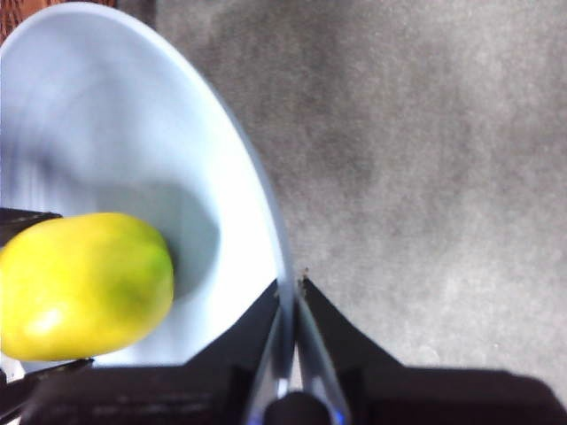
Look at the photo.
How much distance lies between the surface at (90, 261) and the light blue plate at (107, 106), point to point? The 3D distance between the surface at (90, 261) and the light blue plate at (107, 106) comes to 2.7 inches.
distance from camera to the yellow lemon at (81, 283)? The yellow lemon at (81, 283) appears at a camera distance of 5.9 inches.
Depth-wise, the light blue plate at (107, 106) or the surface at (149, 18): which comes first? Comparing how far the light blue plate at (107, 106) and the surface at (149, 18) are from the camera, the nearer is the light blue plate at (107, 106).
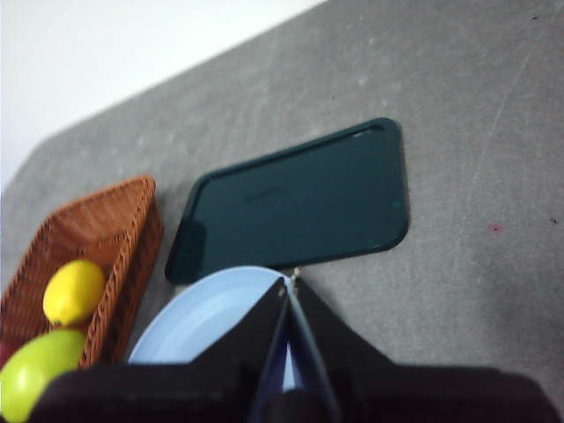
How much distance lies between the plate at (206, 313) and the tray at (294, 204), point to point? The 3D distance between the plate at (206, 313) and the tray at (294, 204) comes to 5.4 inches.
distance from camera to the plate at (206, 313)? The plate at (206, 313) appears at a camera distance of 14.8 inches.
Depth-wise, the lemon at (75, 292) or the surface at (297, 27): which comes first? Comparing how far the lemon at (75, 292) and the surface at (297, 27) are from the camera, the nearer is the lemon at (75, 292).
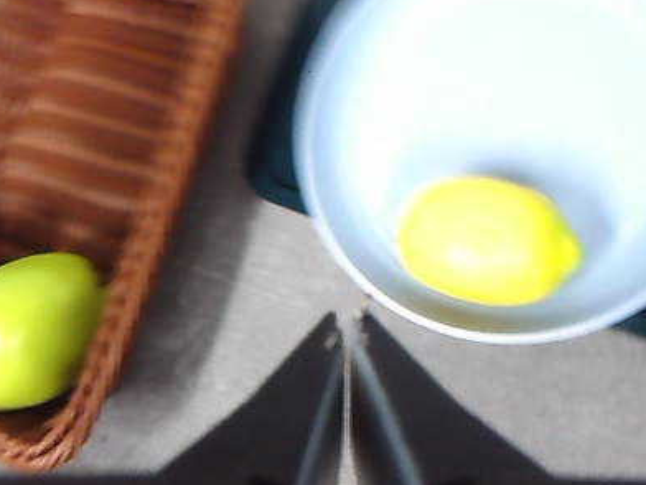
How much distance lies between the plate at (533, 9) and the basket at (71, 76), point to point? The 3D distance between the plate at (533, 9) and the basket at (71, 76) comes to 10.9 inches.
distance from camera to the basket at (71, 76)? The basket at (71, 76) appears at a camera distance of 17.9 inches.
Depth-wise, the lemon at (486, 238) or the plate at (533, 9): which comes first? Comparing how far the lemon at (486, 238) and the plate at (533, 9) are from the camera, the nearer is the lemon.
